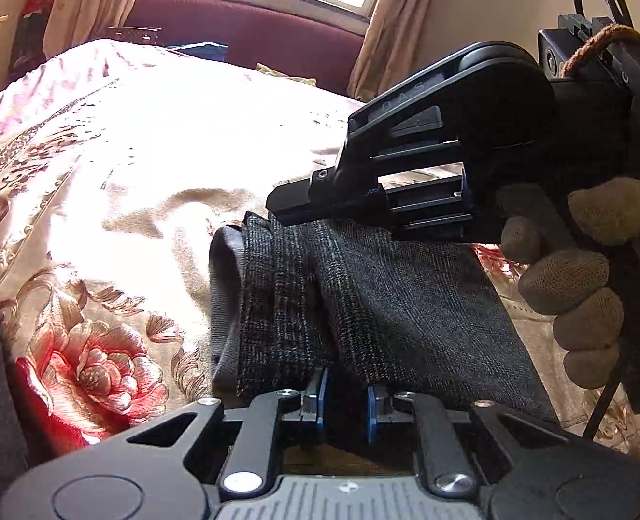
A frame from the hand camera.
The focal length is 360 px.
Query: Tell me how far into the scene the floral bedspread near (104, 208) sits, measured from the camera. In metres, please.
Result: About 0.258 metres
